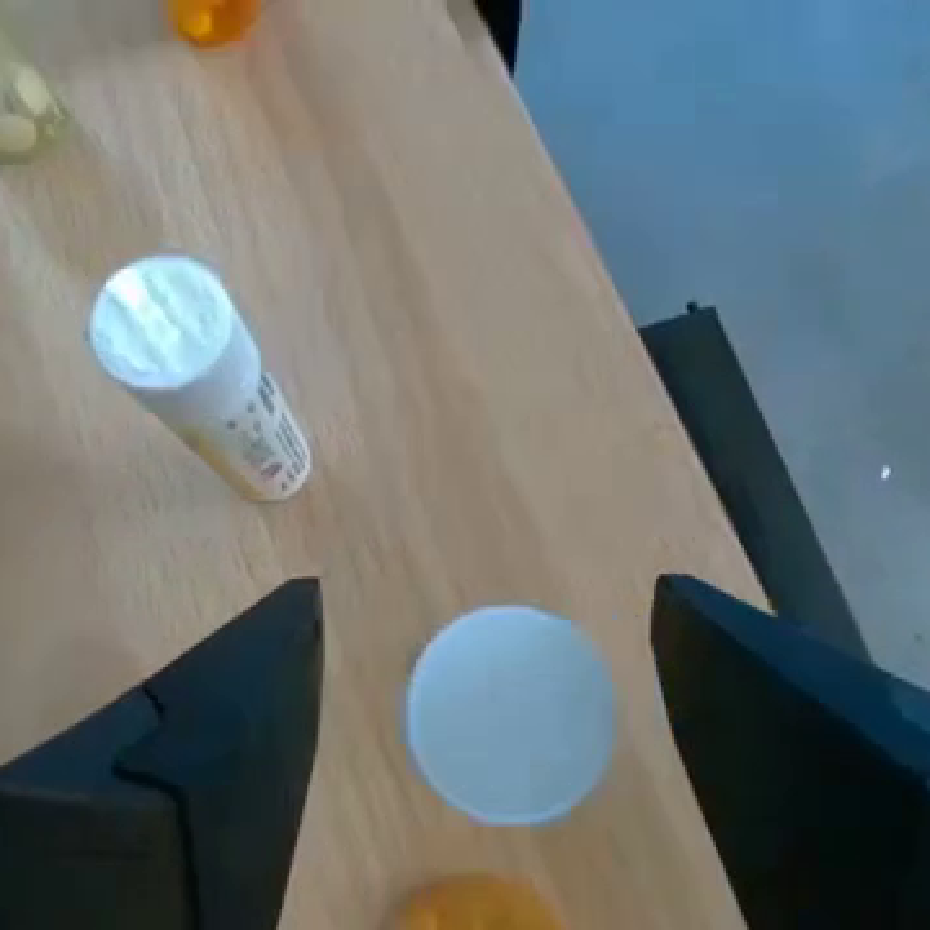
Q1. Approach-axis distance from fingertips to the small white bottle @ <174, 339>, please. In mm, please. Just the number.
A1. 9

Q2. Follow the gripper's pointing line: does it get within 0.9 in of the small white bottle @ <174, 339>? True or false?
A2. false

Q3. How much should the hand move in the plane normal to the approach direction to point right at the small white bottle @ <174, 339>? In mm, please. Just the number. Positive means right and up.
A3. -42, 34

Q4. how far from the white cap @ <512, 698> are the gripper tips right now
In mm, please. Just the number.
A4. 12

